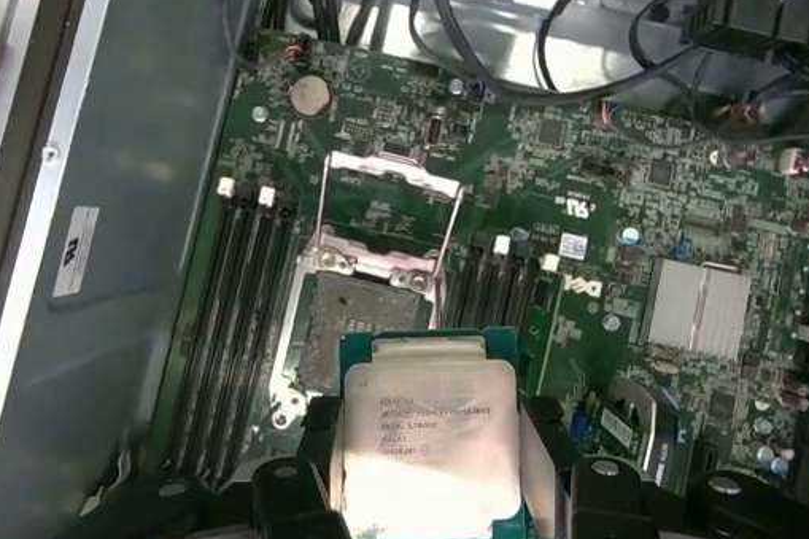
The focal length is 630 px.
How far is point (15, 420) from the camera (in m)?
0.196
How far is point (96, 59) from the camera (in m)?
0.177
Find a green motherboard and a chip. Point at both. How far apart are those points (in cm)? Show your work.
Green motherboard: pixel (585, 226), depth ≈ 31.5 cm
Chip: pixel (660, 177), depth ≈ 31.5 cm
Offset in the image plane ≈ 4.5 cm
Depth offset = 31.5 − 31.5 = 0.0 cm
Total distance = √(offset in the image plane² + depth offset²) = √(4.5² + 0.0²) = 4.5 cm
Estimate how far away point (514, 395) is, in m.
0.156
